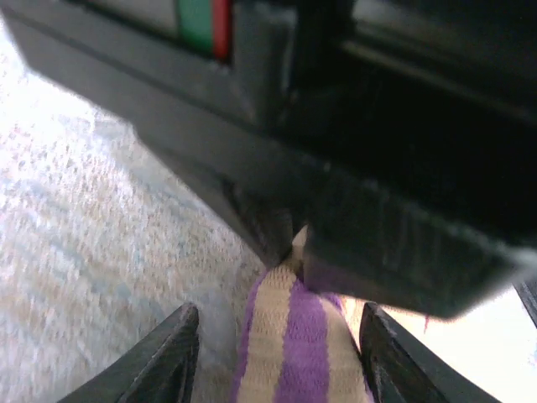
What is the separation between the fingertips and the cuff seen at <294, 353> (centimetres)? 1.1
